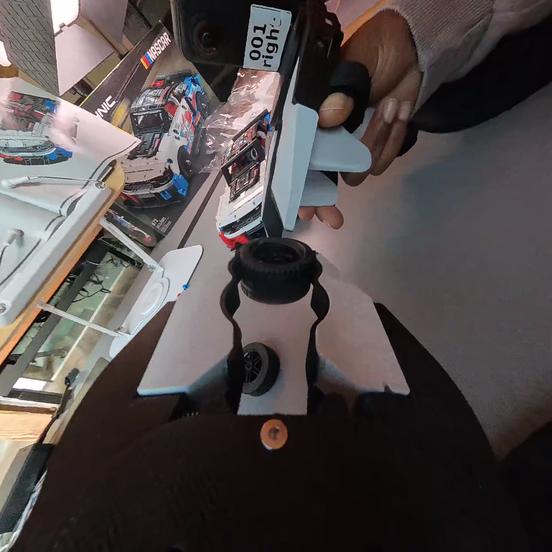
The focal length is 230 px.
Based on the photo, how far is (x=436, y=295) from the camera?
0.153 meters

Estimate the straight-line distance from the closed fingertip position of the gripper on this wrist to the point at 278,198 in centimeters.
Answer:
3.7

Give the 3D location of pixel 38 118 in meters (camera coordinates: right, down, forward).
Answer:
(-0.351, -0.233, 0.342)

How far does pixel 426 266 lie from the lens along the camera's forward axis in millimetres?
167

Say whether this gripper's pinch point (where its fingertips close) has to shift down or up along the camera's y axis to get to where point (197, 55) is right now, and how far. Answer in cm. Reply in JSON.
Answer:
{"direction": "up", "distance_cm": 14.9}

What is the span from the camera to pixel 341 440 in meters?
0.049

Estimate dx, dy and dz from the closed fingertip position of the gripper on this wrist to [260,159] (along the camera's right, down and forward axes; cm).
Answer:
(-2.3, -15.1, 17.6)

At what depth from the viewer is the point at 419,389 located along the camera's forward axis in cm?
6.3

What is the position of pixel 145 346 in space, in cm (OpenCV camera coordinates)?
(-4.2, 2.3, 7.4)

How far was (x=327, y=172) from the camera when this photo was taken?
18.8 centimetres

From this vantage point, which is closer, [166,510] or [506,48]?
[166,510]

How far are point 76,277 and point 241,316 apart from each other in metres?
1.645

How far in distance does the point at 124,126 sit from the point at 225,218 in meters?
0.393

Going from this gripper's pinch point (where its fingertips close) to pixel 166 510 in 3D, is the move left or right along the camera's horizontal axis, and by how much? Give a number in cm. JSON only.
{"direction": "left", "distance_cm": 1.9}

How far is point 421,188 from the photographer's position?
202mm

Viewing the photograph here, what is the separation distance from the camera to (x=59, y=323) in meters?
3.595

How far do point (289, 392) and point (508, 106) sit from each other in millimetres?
289

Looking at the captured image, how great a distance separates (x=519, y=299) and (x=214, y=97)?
0.727 meters

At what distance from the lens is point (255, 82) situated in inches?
19.67

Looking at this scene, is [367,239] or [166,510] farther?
[367,239]

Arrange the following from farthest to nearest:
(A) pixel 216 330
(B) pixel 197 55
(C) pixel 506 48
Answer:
1. (C) pixel 506 48
2. (B) pixel 197 55
3. (A) pixel 216 330

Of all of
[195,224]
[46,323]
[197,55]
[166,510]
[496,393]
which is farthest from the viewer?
[46,323]

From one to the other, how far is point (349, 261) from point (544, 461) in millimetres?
152

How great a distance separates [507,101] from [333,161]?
0.176 metres

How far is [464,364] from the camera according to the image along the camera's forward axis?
0.418ft

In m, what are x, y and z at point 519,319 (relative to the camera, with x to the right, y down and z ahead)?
(0.130, 0.023, 0.123)

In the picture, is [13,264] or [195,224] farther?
[195,224]
